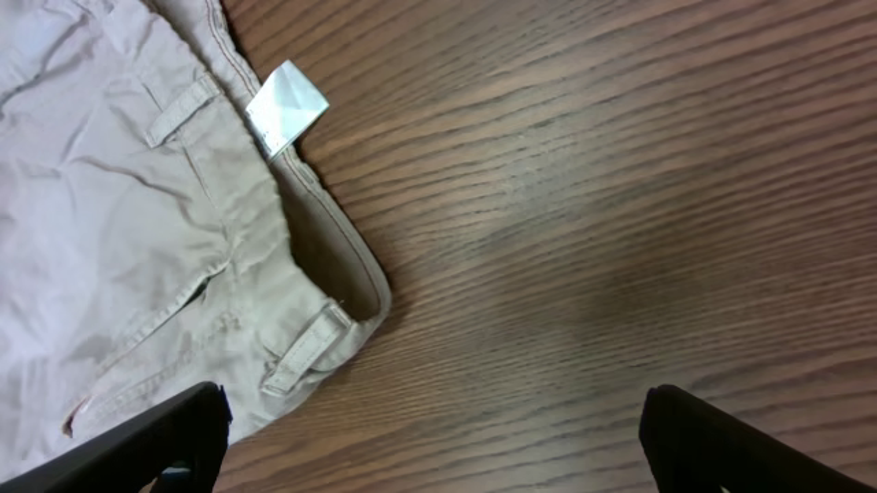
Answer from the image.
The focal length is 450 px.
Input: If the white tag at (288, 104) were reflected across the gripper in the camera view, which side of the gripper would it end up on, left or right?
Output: Right.
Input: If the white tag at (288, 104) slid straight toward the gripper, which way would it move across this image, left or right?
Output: Right.
